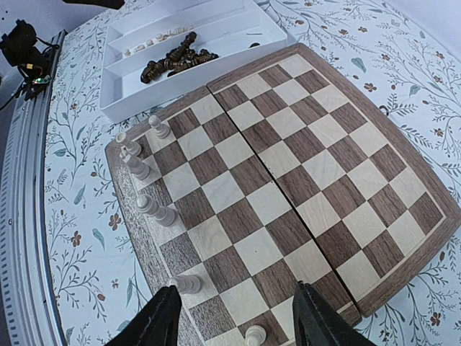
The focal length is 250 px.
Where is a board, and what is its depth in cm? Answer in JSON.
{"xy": [238, 236], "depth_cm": 19.8}
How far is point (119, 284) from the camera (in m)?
0.220
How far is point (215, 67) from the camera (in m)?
0.286
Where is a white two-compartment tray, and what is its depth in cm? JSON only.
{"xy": [226, 27], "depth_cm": 34.0}
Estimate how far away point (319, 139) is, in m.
0.222
